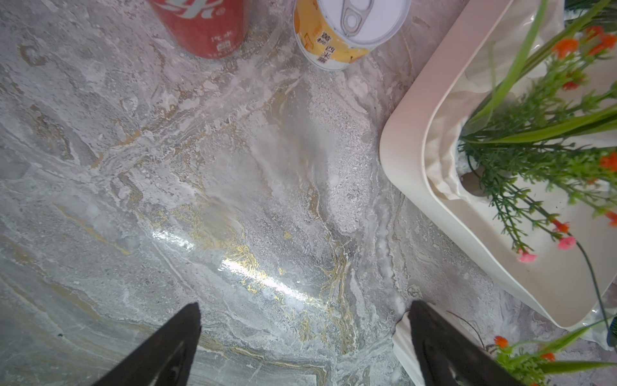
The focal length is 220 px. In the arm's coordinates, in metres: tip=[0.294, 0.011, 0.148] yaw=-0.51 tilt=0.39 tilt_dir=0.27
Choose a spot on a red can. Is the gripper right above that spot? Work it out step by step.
Red can: at (206, 26)
Where the gripper would land: (269, 215)
Error right in the image ≈ -0.039 m
Error up in the image ≈ 0.131 m
Image right, in the arm's axes = (cos(yaw), sin(yaw)) = (cos(-0.51), sin(-0.51)) = (0.873, -0.488)
Image up, in the arm's axes = (-sin(yaw), cos(yaw)) = (0.488, 0.873)
Move = error right × image right + error up × image up = -0.039 × (0.873, -0.488) + 0.131 × (0.488, 0.873) = (0.030, 0.133) m
Target = tip + move = (0.294, 0.011) + (0.030, 0.133) = (0.324, 0.144) m
Length of the move = √(0.030² + 0.133²) = 0.136 m
Lined up (within 0.02 m)? 0.136 ≥ 0.02, so no
